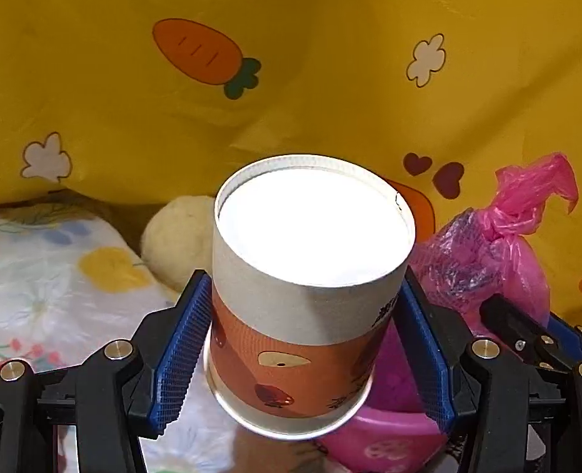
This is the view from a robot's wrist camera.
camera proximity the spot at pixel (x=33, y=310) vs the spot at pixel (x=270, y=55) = spot at pixel (x=33, y=310)
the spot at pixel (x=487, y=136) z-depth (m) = 0.396
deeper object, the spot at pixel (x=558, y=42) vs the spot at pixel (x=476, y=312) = spot at pixel (x=558, y=42)
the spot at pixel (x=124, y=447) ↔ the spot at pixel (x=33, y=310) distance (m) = 0.324
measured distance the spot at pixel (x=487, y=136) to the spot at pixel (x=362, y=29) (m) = 0.227
